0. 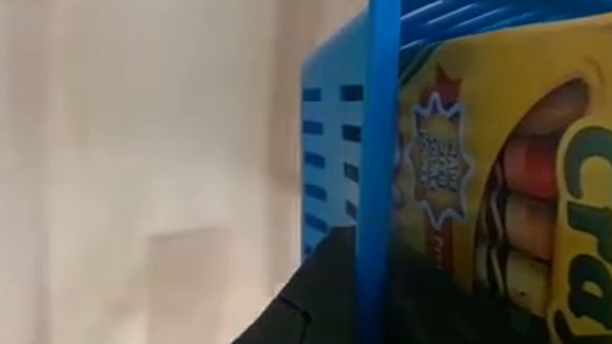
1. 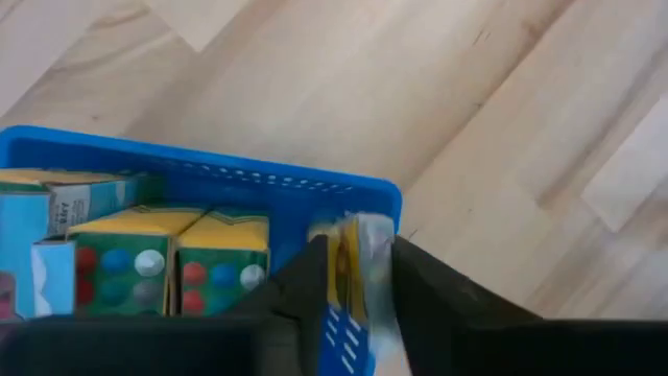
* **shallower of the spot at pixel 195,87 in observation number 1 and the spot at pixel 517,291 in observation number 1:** spot at pixel 195,87 in observation number 1
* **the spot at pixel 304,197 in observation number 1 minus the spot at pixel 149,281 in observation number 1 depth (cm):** 10.8
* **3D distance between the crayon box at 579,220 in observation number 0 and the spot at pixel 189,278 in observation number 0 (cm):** 24.1
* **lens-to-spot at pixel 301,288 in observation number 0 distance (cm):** 7.8
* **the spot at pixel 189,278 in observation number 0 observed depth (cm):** 28.8
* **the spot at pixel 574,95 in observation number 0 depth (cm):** 7.1
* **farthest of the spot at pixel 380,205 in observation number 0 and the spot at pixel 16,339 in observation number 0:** spot at pixel 16,339 in observation number 0
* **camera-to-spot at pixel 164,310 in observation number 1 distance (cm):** 8.8
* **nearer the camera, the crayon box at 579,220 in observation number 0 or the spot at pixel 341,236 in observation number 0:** crayon box at 579,220 in observation number 0
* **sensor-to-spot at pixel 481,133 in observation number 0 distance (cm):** 9.0
